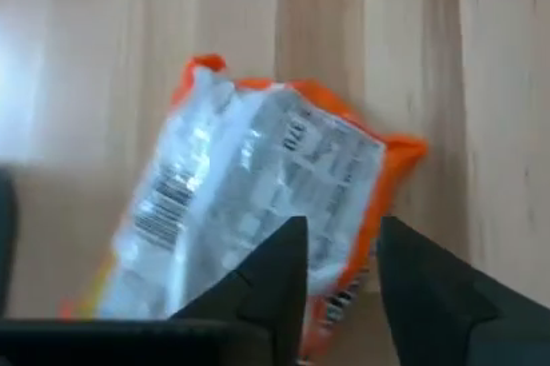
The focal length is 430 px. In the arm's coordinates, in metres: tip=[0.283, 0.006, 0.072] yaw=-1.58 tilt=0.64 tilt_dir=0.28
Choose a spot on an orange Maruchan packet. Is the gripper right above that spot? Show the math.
Orange Maruchan packet: pixel (239, 185)
Where the gripper would land: (364, 246)
Error right in the image ≈ -0.044 m
Error up in the image ≈ 0.022 m
Image right, in the arm's axes = (cos(yaw), sin(yaw)) = (cos(-1.58), sin(-1.58)) = (-0.009, -1.000)
Image up, in the arm's axes = (-sin(yaw), cos(yaw)) = (1.000, -0.009)
Move = error right · image right + error up · image up = -0.044 · (-0.009, -1.000) + 0.022 · (1.000, -0.009) = (0.022, 0.044) m
Goal = tip + move = (0.283, 0.006) + (0.022, 0.044) = (0.305, 0.050) m
Length of the move = √(0.022² + 0.044²) = 0.049 m
Lined up (within 0.02 m)? 0.049 ≥ 0.02, so no
